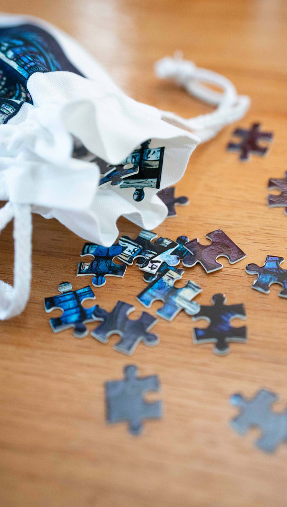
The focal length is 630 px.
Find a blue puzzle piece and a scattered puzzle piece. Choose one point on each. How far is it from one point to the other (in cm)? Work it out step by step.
Blue puzzle piece: pixel (71, 309), depth ≈ 22.4 cm
Scattered puzzle piece: pixel (124, 328), depth ≈ 21.8 cm
Difference across the image ≈ 2.0 cm
Depth difference = 22.4 − 21.8 = 0.6 cm
Total distance = √(difference across the image² + depth difference²) = √(2.0² + 0.6²) = 2.1 cm
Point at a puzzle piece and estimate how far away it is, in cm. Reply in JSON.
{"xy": [131, 399], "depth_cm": 20.1}
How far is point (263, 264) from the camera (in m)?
0.239
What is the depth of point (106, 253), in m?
0.243
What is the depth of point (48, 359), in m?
0.213
